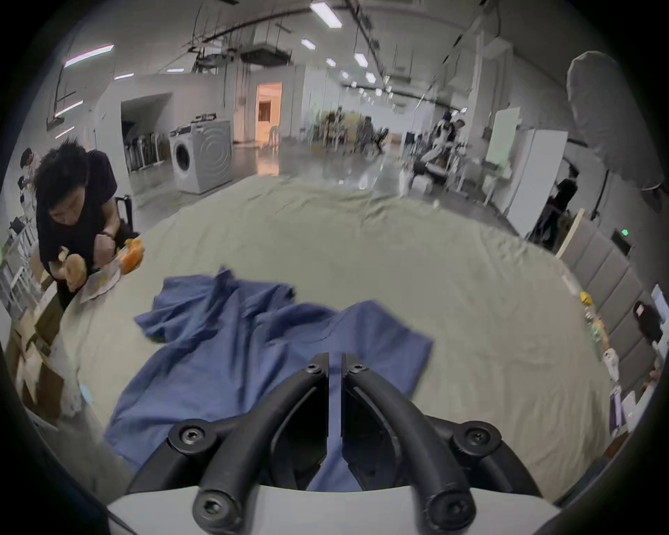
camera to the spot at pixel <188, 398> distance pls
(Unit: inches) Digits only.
6.7
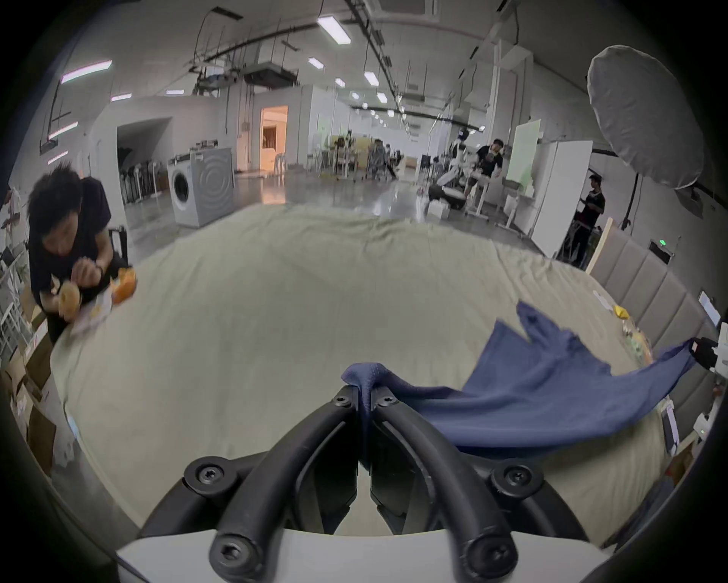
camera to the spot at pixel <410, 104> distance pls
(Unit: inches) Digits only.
202.9
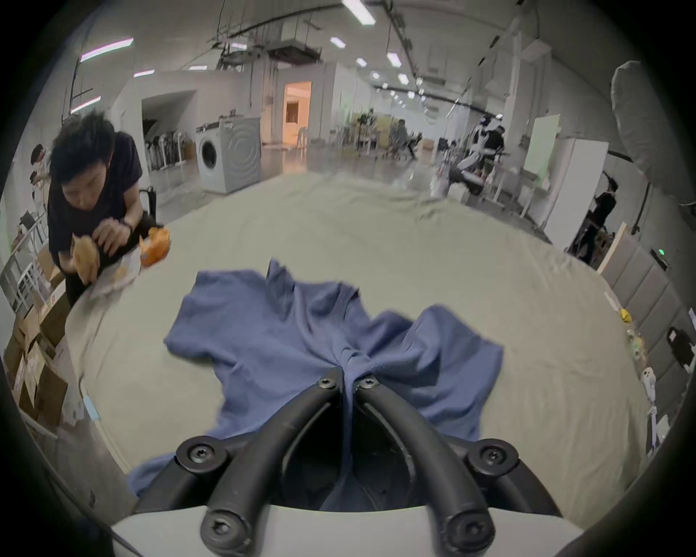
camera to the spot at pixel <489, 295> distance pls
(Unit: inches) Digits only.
14.5
